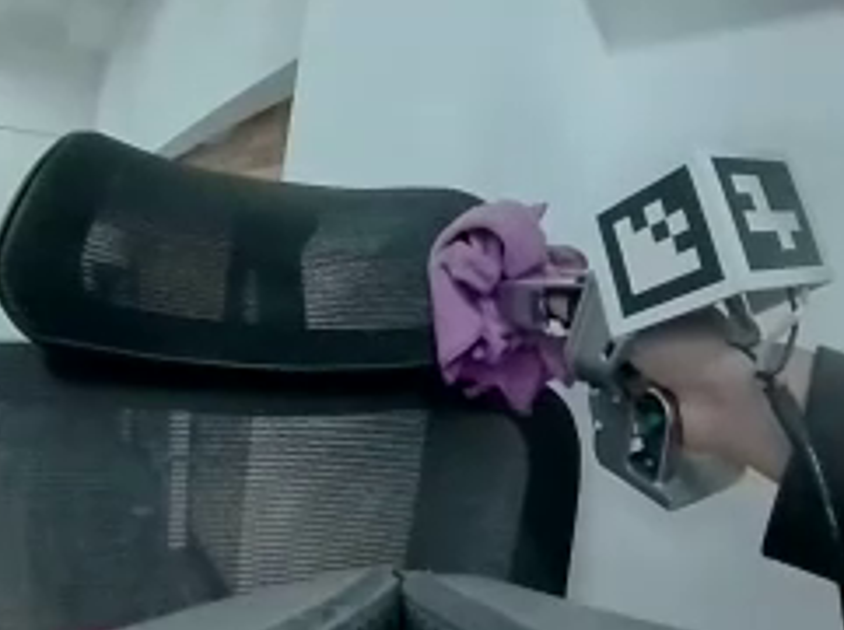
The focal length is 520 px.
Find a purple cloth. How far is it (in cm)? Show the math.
Position in the image: (499, 243)
Opposite edges: (507, 204), (507, 400)
Apparent size = 400 − 204 = 196 px
Physical size ≈ 14.1 cm
Depth = focal length × physical size / apparent size = 520 × 14.1 / 196 = 37.4 cm
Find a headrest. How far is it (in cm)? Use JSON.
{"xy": [131, 253], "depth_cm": 31.6}
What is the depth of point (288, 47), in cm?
96.7
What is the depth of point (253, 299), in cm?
36.3
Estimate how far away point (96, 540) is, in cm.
31.4
